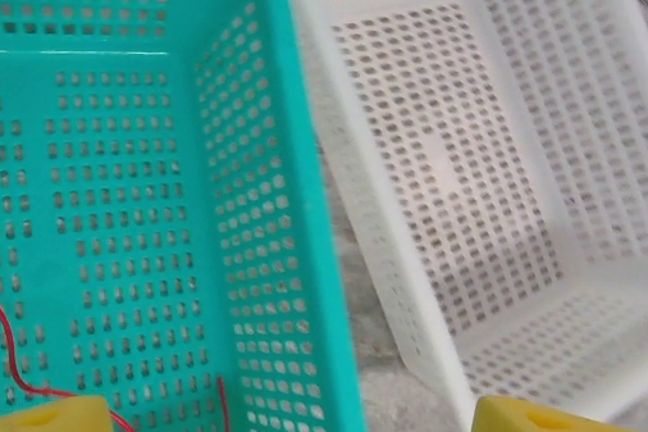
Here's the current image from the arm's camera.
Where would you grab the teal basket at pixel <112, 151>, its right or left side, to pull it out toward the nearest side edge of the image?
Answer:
left
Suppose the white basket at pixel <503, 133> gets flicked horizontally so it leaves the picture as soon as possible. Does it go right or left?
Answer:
right
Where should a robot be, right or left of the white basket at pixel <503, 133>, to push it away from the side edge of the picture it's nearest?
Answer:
right
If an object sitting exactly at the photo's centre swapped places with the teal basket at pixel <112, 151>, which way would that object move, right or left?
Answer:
left
